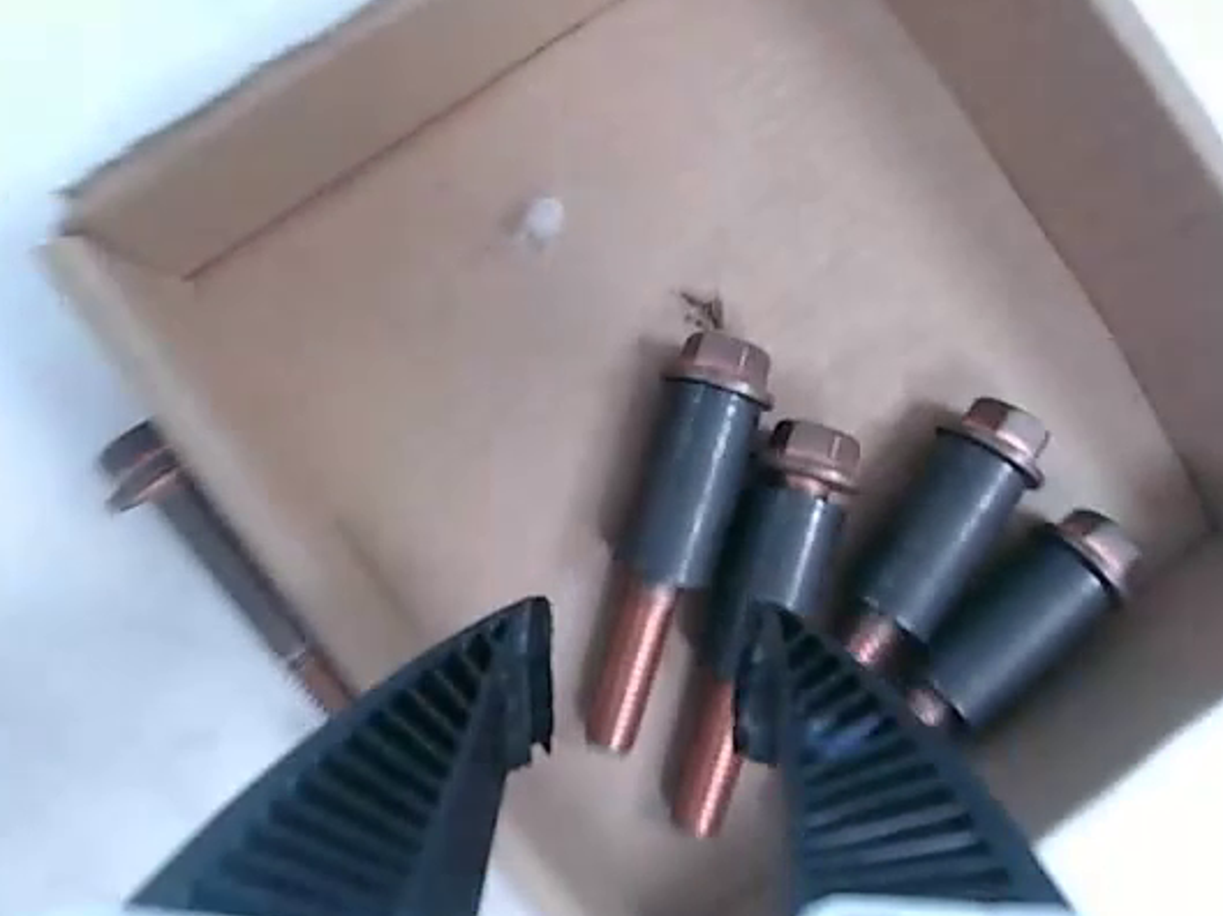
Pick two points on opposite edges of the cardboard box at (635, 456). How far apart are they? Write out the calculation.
Real size: about 16.4 cm
Edge pixels: (337, 657), (1182, 90)
Apparent size = sqrt((1182 - 337)^2 + (657 - 90)^2) = 1018 px
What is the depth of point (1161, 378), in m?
0.210
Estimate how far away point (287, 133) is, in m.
0.173
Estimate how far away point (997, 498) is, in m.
0.194
